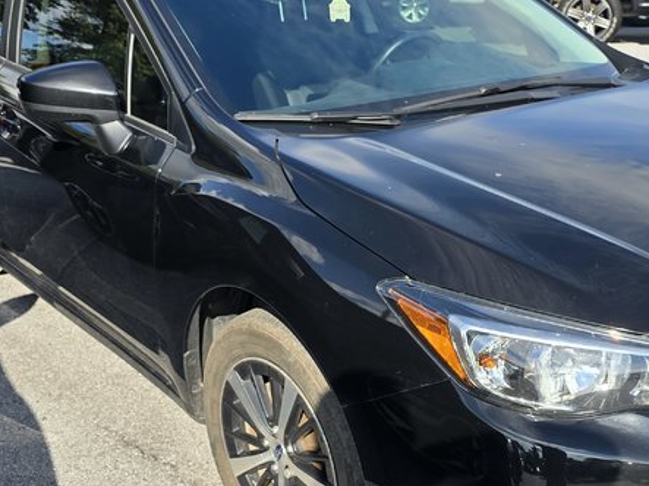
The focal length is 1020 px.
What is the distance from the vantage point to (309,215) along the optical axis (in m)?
2.40

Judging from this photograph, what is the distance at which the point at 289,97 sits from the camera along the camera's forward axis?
2929 mm

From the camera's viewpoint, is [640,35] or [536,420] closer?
[536,420]

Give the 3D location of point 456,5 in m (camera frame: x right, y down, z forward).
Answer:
(0.48, -0.85, 3.67)

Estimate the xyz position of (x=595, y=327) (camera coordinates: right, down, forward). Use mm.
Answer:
(543, 169, 2016)

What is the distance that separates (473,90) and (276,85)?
63cm

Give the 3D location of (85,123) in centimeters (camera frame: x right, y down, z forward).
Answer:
(-72, -36, 319)

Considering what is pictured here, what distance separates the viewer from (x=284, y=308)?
2.41m

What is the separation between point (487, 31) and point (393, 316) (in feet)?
5.75

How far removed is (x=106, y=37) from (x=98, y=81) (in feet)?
1.31

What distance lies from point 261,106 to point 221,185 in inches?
12.5

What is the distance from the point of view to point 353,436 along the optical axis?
2277 mm

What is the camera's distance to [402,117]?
290 cm

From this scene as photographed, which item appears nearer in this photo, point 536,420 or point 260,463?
point 536,420

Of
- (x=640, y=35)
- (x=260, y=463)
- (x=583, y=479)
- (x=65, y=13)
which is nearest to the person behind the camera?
(x=583, y=479)

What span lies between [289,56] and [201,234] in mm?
687

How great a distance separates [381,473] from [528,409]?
0.40 m

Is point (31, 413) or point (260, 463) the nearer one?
point (260, 463)

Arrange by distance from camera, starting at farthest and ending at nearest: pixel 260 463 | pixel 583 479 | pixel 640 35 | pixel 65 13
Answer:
1. pixel 640 35
2. pixel 65 13
3. pixel 260 463
4. pixel 583 479

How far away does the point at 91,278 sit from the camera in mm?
3404

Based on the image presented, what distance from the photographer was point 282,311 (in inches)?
95.6

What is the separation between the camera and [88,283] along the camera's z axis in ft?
11.3

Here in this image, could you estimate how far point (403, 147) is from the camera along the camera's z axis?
8.77 feet
